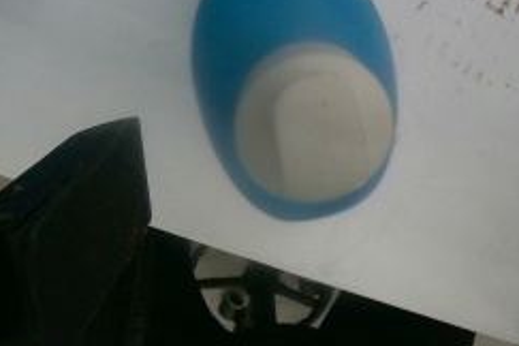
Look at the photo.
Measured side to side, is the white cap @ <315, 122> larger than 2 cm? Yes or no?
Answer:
yes
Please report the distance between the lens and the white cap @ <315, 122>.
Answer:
~8.3 cm
